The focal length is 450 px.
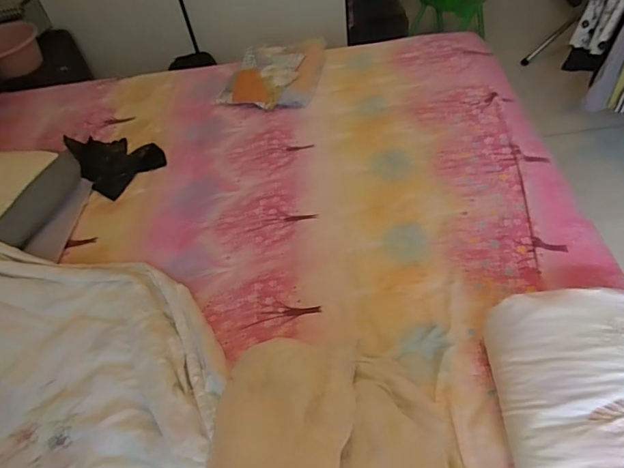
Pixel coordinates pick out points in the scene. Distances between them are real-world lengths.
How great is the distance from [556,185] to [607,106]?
871mm

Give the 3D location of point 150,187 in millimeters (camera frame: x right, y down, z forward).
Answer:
(-510, -146, 1416)

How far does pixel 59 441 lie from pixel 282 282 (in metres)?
0.574

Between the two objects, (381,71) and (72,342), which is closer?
(72,342)

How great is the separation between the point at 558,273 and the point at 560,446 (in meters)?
0.442

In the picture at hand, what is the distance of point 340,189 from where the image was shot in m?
1.280

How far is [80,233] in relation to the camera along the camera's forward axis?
4.284 ft

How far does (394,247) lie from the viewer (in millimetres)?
1120

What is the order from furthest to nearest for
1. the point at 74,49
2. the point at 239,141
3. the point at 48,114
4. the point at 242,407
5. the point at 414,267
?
the point at 74,49 > the point at 48,114 > the point at 239,141 > the point at 414,267 > the point at 242,407

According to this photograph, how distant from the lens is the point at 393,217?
3.867 ft

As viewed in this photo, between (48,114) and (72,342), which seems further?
(48,114)

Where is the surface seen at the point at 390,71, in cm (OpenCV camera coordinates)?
(29.2, -60.5, 167.2)

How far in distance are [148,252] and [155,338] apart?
0.308m

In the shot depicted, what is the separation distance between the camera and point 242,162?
4.793 ft

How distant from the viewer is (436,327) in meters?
0.961

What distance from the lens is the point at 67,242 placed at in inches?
50.18

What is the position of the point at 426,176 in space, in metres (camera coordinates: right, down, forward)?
(0.328, -0.165, 1.283)

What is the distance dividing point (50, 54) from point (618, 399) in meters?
2.759

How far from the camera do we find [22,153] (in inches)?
48.86

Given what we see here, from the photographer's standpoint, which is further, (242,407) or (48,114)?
(48,114)

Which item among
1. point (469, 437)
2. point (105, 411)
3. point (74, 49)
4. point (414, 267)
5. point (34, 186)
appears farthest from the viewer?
point (74, 49)

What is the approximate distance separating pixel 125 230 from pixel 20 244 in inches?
10.21

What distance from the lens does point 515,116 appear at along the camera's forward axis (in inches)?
55.98
